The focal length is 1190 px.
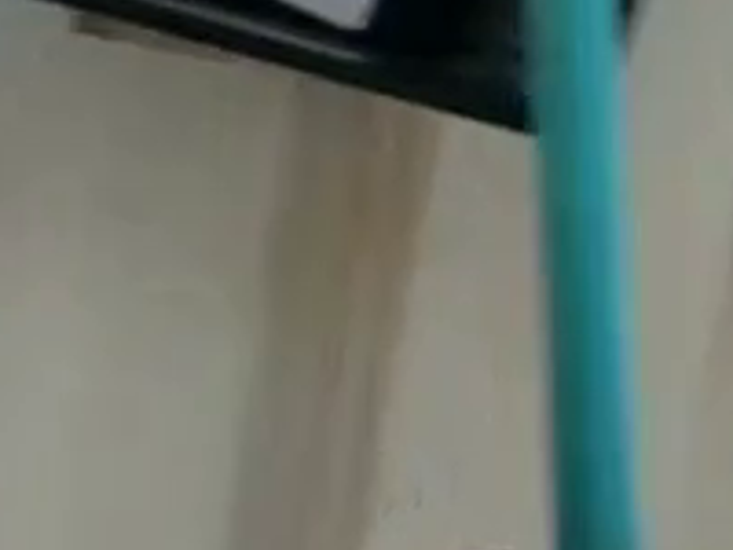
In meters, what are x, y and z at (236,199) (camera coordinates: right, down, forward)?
(-0.015, -0.009, 0.151)

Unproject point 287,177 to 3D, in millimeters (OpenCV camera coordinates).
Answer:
(-9, -11, 151)

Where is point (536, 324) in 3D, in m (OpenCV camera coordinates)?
(0.024, 0.007, 0.162)

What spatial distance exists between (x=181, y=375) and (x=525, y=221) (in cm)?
4.8

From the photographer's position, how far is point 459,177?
0.15 metres

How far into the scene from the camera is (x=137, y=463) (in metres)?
0.16

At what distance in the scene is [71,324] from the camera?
0.15 metres

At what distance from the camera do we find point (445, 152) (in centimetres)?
15.3

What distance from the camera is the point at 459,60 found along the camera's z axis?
0.13 m

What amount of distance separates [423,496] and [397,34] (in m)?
0.07

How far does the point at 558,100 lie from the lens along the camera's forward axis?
0.291 feet

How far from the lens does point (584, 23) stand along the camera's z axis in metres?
0.09

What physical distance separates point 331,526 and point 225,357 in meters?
0.03

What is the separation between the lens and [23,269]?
14.8cm

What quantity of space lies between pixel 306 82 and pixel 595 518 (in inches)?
3.10

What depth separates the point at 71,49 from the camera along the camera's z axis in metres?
0.14

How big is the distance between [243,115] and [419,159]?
0.072 feet

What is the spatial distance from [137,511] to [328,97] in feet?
0.19
